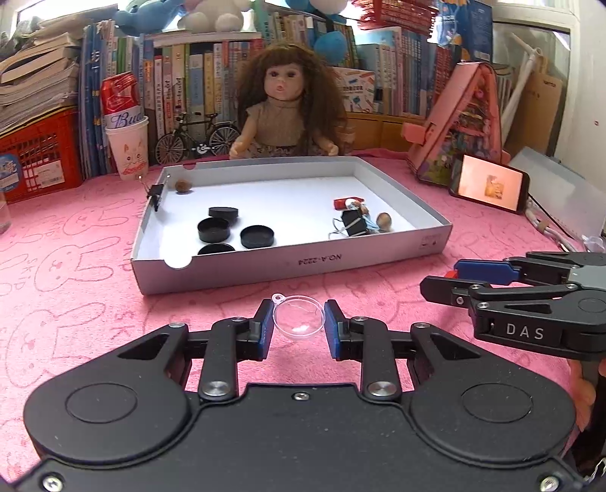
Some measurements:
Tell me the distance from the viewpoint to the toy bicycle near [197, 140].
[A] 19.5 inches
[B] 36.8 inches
A
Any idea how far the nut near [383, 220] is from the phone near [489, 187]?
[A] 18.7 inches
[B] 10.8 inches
B
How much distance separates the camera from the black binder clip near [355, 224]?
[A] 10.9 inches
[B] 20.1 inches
A
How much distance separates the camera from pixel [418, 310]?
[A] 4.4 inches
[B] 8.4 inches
B
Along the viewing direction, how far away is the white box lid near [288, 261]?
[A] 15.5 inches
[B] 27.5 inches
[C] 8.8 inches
C
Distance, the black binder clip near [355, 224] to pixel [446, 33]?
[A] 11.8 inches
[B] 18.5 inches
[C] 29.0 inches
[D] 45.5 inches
C
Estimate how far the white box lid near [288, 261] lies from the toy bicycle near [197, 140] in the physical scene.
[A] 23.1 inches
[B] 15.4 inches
B
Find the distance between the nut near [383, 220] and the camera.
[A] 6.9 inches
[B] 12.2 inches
B
